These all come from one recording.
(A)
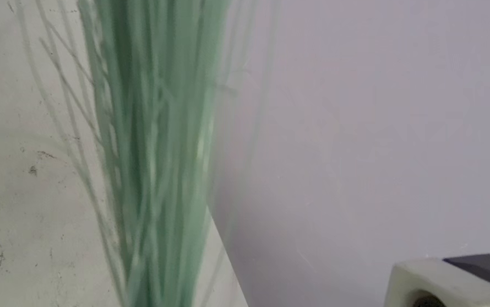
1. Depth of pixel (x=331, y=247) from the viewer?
59 centimetres
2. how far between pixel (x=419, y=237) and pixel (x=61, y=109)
48 centimetres
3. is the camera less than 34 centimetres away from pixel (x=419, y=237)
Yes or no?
No
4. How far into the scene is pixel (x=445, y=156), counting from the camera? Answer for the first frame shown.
52 centimetres
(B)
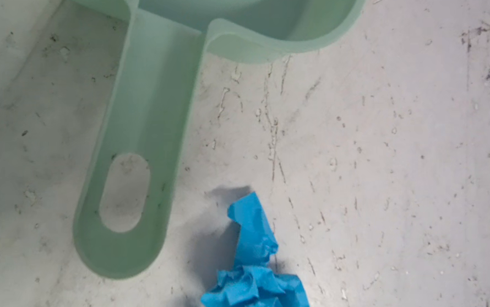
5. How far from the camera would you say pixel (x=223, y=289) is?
15 centimetres
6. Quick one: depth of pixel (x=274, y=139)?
17 centimetres
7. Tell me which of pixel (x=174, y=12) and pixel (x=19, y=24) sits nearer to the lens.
Pixel (x=19, y=24)
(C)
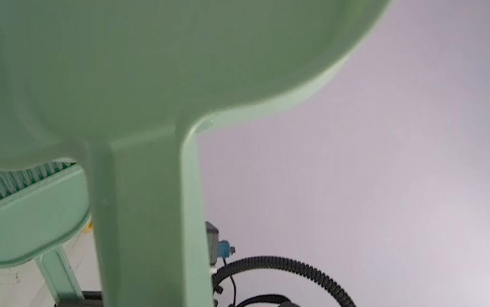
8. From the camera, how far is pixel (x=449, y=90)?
78 centimetres
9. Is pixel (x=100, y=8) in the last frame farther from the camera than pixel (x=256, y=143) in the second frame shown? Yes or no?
No
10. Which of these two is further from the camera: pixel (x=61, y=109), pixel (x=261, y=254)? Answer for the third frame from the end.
Pixel (x=261, y=254)
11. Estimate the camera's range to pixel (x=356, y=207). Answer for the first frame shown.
57 centimetres
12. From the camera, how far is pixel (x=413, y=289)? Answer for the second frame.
20 centimetres
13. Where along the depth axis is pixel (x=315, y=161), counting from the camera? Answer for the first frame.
57 centimetres
